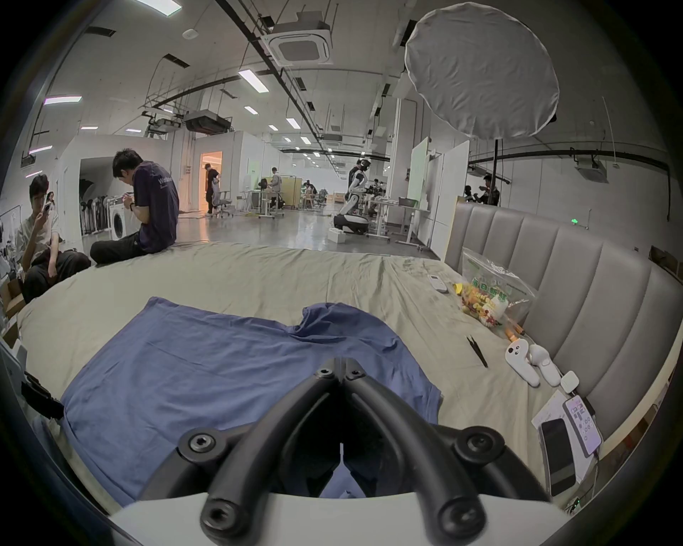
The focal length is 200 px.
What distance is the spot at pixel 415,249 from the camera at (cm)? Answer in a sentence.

Its depth is about 340.9 centimeters.

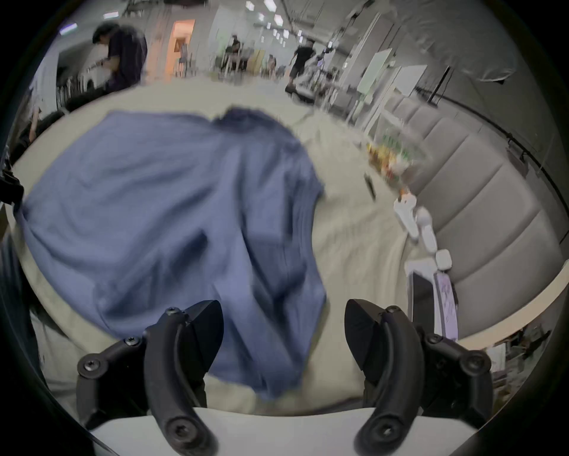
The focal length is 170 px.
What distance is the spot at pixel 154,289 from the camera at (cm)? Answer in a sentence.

Its depth is about 13.2 centimeters.

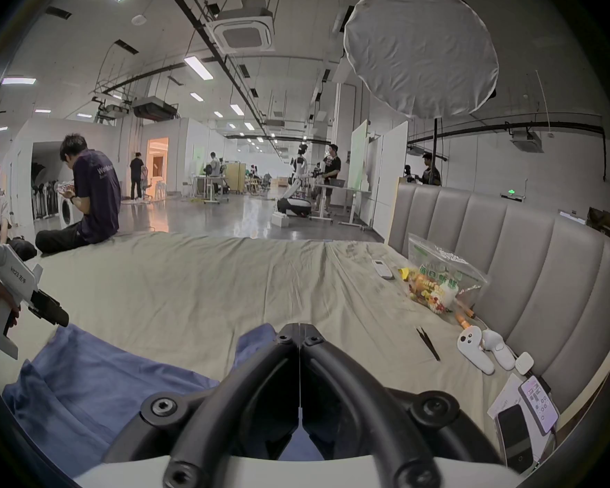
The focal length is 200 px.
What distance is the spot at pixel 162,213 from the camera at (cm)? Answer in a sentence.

Its depth is about 357.4 centimeters.

